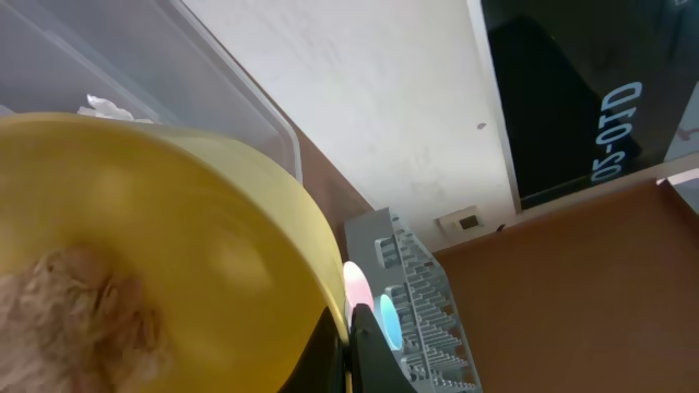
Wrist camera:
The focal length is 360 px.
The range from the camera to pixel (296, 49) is 22.7 in.
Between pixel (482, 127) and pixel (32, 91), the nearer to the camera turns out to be pixel (32, 91).
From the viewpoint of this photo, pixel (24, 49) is 10.4 in away.
